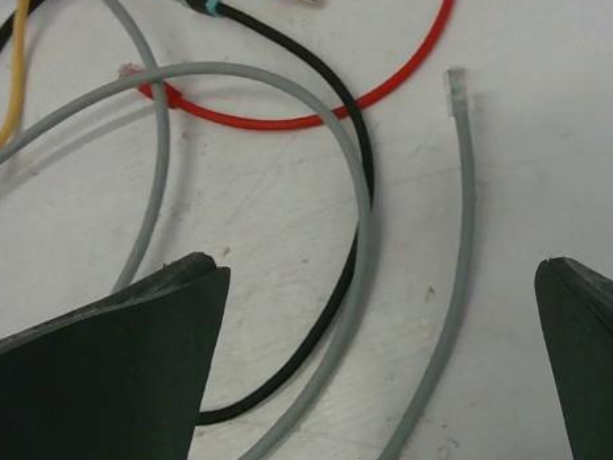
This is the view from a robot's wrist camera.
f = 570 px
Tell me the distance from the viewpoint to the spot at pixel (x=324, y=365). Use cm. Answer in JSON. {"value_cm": 26.8}
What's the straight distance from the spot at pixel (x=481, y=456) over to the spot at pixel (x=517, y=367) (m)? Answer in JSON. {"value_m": 0.041}
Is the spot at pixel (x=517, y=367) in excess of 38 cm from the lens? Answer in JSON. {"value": false}
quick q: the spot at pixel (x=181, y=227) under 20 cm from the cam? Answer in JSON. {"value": false}
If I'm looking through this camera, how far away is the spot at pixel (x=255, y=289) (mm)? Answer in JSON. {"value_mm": 293}
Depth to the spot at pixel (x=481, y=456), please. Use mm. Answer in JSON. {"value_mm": 241}
